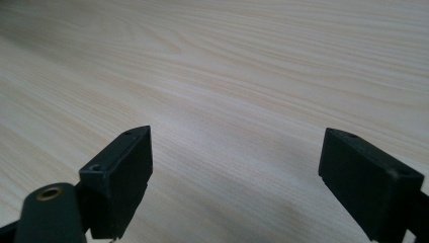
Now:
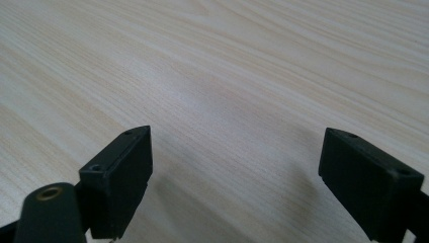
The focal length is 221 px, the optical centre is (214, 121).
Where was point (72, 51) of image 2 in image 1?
[75, 92]
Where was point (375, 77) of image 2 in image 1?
[317, 85]
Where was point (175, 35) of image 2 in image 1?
[155, 71]
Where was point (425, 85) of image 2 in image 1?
[358, 87]
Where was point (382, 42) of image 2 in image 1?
[323, 57]
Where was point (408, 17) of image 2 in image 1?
[343, 36]
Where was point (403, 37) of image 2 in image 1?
[340, 52]
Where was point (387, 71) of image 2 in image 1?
[327, 79]
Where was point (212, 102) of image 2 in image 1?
[184, 119]
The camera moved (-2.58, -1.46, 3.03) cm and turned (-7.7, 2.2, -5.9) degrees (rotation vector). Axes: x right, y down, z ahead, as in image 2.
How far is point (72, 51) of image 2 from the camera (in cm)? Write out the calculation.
Match in image 1: (75, 92)
Lens distortion: small
With the camera's turn undone = (75, 92) rotated by (7.7, -2.2, 5.9) degrees = (64, 44)
Shift in x = 64 - 72 = -8 px, too small to triangulate
Depth by eye ~ 14.5 cm
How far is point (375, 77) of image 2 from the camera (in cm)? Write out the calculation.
Match in image 1: (317, 85)
Lens distortion: small
With the camera's turn undone = (317, 85) rotated by (7.7, -2.2, 5.9) degrees = (314, 65)
Shift in x = 314 - 375 = -61 px
Pixels from centre = 314 - 214 = 100 px
Depth = (focal length * move right - pixels from centre * move ahead) / shift = (221 * (-2.58) - 100 * 3.03) / (-61) = (-570.18 - 303) / (-61) = -873.18 / (-61) = 14.3 cm
